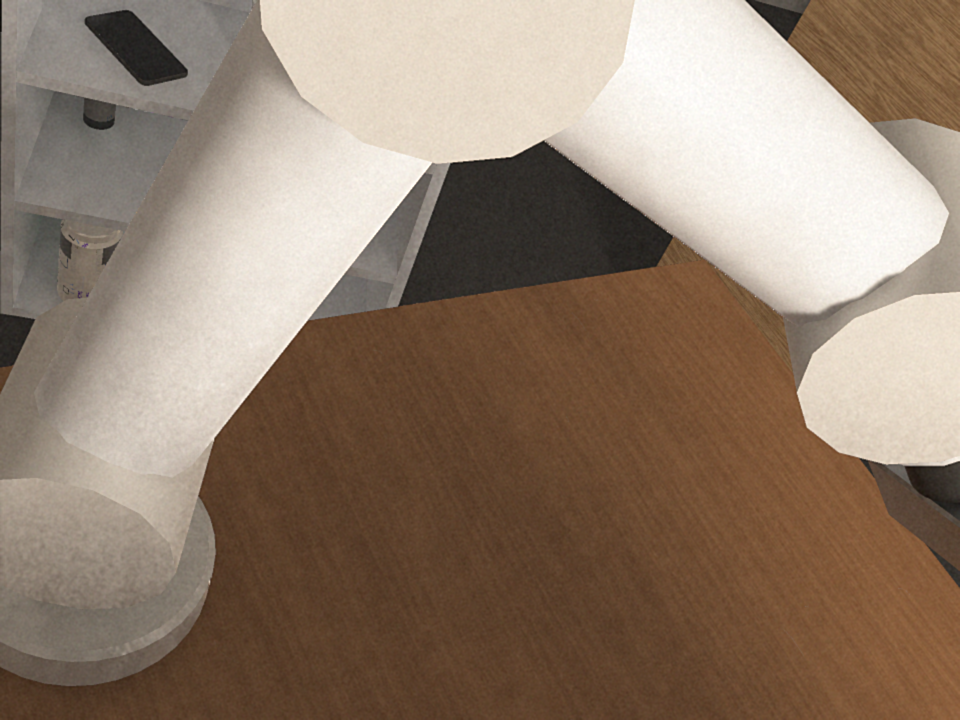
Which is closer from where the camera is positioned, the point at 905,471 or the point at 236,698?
the point at 905,471

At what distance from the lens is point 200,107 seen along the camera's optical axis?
1.279ft

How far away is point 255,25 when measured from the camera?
0.361 metres

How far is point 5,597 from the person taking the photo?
56.9cm

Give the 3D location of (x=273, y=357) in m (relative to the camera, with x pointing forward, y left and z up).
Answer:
(0.466, 0.085, 0.001)

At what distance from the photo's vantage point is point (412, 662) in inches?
25.73

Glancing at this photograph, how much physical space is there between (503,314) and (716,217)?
47.9cm

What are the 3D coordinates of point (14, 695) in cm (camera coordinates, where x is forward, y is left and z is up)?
(57.3, 23.6, -17.0)

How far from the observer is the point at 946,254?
1.425 ft

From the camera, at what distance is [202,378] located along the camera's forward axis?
44.8cm

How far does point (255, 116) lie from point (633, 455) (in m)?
0.509

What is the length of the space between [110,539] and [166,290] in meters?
0.143

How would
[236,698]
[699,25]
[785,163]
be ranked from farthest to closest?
[236,698] > [785,163] > [699,25]

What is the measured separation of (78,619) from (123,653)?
29mm

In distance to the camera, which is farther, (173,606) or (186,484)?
(173,606)

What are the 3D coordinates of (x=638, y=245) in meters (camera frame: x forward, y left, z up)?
(2.213, -0.311, 0.225)

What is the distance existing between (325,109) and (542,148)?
204.1cm

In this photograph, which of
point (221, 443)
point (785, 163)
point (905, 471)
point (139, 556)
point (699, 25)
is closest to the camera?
point (699, 25)

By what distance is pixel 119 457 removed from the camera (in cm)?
48.5

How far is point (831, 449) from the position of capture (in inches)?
34.89

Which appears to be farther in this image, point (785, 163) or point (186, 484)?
point (186, 484)

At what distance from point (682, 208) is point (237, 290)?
0.162 metres

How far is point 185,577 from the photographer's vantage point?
0.606 m
